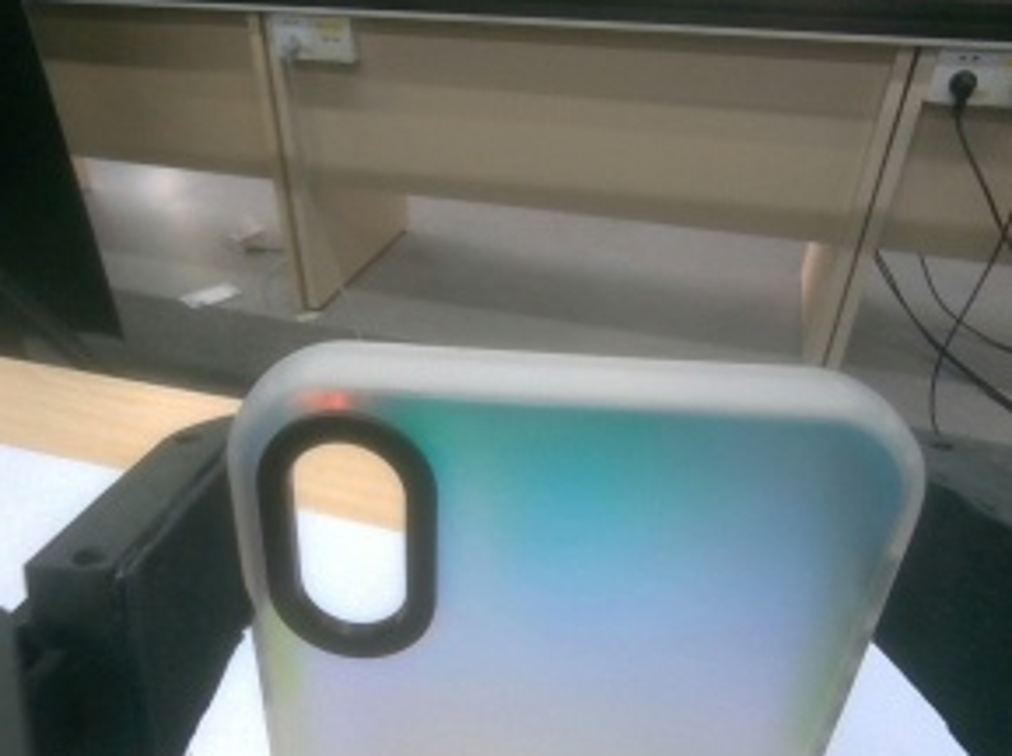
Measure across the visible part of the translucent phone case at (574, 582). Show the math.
Real size ≈ 6.8 cm
Edges: (250, 582), (891, 582)
Apparent size = 891 − 250 = 641 px
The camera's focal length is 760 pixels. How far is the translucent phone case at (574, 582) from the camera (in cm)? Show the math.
Depth = focal length × real size / apparent size = 760 × 6.8 / 641 = 8.1 cm
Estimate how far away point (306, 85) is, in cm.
158.3
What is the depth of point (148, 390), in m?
0.49
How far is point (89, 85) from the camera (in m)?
1.71
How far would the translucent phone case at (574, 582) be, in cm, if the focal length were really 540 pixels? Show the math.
Depth = focal length × real size / apparent size = 540 × 6.8 / 641 = 5.7 cm
